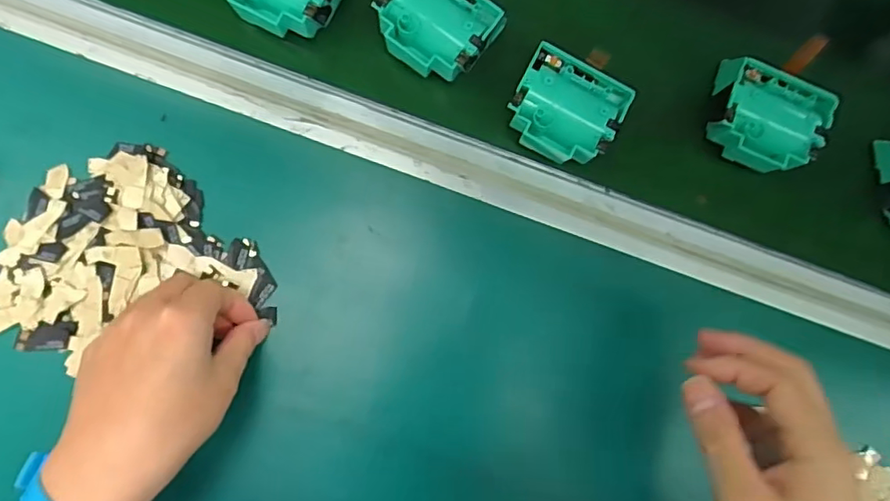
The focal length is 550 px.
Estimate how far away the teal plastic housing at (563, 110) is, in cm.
38.5
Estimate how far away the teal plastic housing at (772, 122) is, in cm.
39.0
